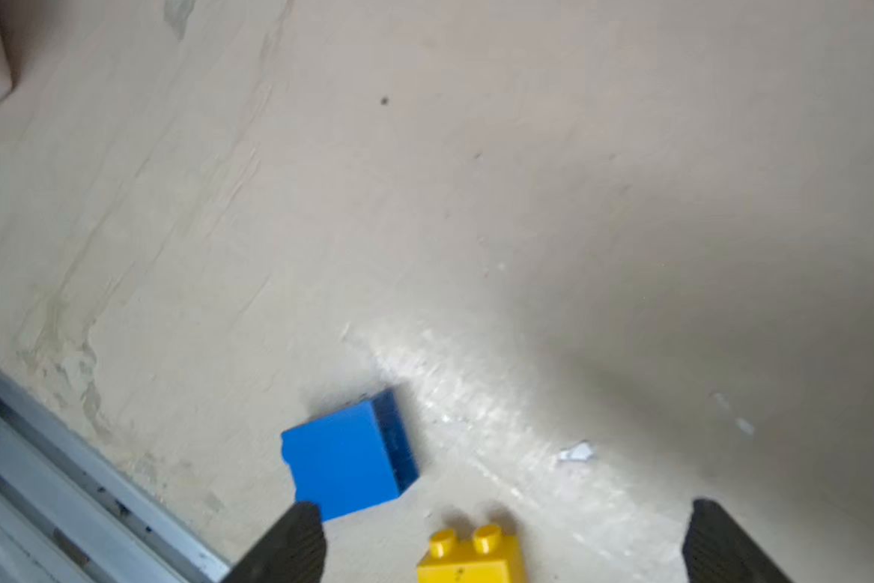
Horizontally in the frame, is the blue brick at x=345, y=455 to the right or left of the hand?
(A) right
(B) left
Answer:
B
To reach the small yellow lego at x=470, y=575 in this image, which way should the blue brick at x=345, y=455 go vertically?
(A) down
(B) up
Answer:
A
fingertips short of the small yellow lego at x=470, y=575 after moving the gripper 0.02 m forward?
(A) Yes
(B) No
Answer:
A
